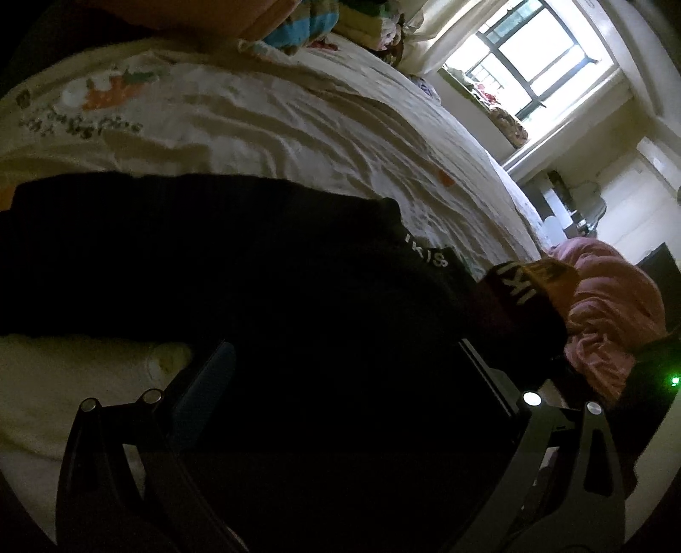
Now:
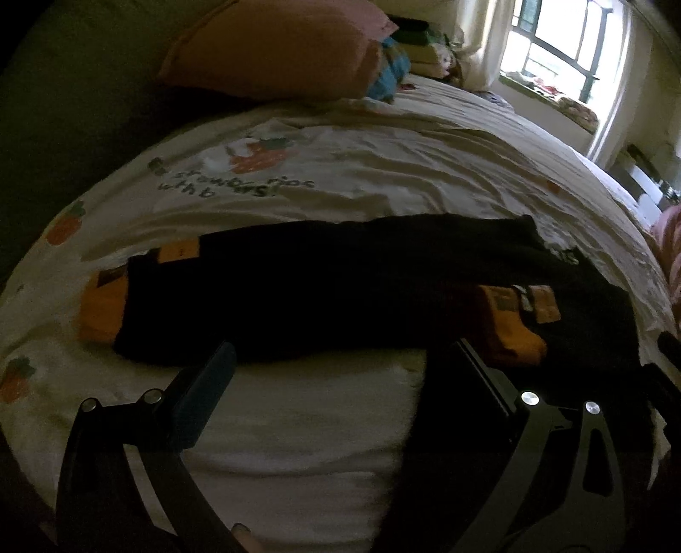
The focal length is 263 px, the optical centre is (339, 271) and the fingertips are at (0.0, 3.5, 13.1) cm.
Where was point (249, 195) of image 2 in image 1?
[78, 136]
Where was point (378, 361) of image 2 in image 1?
[131, 354]
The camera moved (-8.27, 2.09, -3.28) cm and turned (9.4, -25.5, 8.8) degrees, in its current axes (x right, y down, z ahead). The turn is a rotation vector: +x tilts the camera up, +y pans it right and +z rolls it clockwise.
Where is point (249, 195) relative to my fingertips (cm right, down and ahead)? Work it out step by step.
In image 1: (78, 136)
Lens distortion: too large to triangulate
Depth by eye ≈ 26.9 cm
Right of the camera ≈ -9.9 cm
Down from the camera ≈ -8.5 cm
From the fingertips = (right, down, depth) - fingertips = (-9.9, -8.5, 26.9) - (0.0, 3.5, 13.1) = (-9.9, -12.0, 13.8) cm
Between the fingers? no
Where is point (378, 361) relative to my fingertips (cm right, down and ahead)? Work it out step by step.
In image 1: (131, 354)
Lens distortion: too large to triangulate
Depth by eye ≈ 17.6 cm
Right of the camera ≈ 2.7 cm
Down from the camera ≈ 6.3 cm
From the fingertips = (right, down, depth) - fingertips = (2.7, 6.3, 17.6) - (0.0, 3.5, 13.1) = (2.7, 2.8, 4.5) cm
Between the fingers? no
